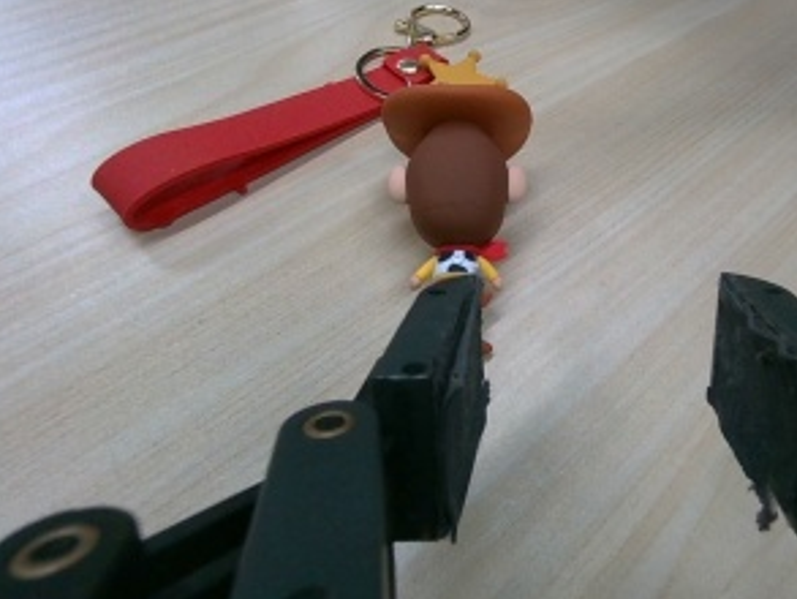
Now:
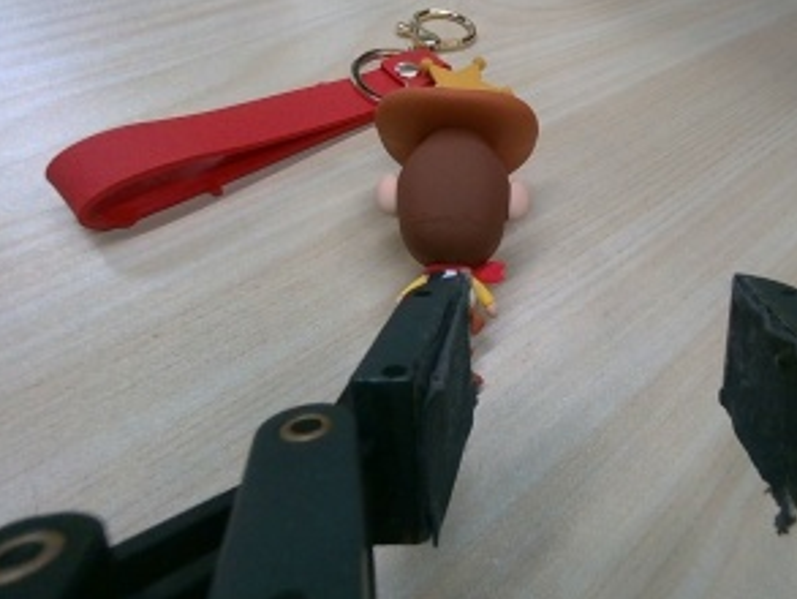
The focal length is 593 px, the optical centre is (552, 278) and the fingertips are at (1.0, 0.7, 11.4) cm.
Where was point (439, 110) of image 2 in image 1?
[440, 105]
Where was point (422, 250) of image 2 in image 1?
[432, 233]
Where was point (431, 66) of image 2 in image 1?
[429, 61]
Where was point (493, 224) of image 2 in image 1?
[495, 207]
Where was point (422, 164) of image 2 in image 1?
[427, 156]
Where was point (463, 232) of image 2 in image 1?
[468, 216]
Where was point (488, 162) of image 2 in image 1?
[487, 150]
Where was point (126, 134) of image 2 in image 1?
[160, 142]
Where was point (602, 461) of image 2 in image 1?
[603, 411]
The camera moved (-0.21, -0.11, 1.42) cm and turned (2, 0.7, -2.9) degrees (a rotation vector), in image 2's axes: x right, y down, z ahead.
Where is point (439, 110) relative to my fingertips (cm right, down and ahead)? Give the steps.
Same point in image 1: (440, 105)
Lens distortion: small
With the camera's turn undone = (440, 105) rotated by (-2, -0.7, 2.9) degrees = (442, 121)
Disparity in y = 121 - 110 = 11 px
Pixels from centre = 121 - 278 = -157 px
Depth = (focal length * move down - pixels from centre * move ahead) / disparity = (593 * (-0.11) - (-157) * 1.42) / 11 = (-65.23 - (-222.94)) / 11 = 157.71 / 11 = 14.3 cm
Right of the camera = (x - centre x) * depth / focal length = (439 - 552) * 14.3 / 593 = -2.7 cm
Down from the camera = (y - centre y) * depth / focal length = (110 - 278) * 14.3 / 593 = -4.1 cm
From the fingertips = (right, down, depth) - fingertips = (-2.7, -4.1, 14.3) - (1.0, 0.7, 11.4) = (-3.7, -4.8, 2.9) cm
If I closed now, would that point be between the fingertips? no
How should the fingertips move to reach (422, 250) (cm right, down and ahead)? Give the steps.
Same point in image 1: (432, 233)
Lens distortion: small
With the camera's turn undone = (432, 233) rotated by (-2, -0.7, 2.9) degrees = (427, 247)
Disparity in x = 427 - 422 = 5 px, too small to triangulate
Depth ~ 13.0 cm
Right of the camera = (x - centre x) * depth / focal length = (422 - 552) * 13.0 / 593 = -2.8 cm
Down from the camera = (y - centre y) * depth / focal length = (250 - 278) * 13.0 / 593 = -0.6 cm
From the fingertips = (right, down, depth) - fingertips = (-2.8, -0.6, 13.0) - (1.0, 0.7, 11.4) = (-3.8, -1.3, 1.6) cm
If I closed now, would that point be between the fingertips? no
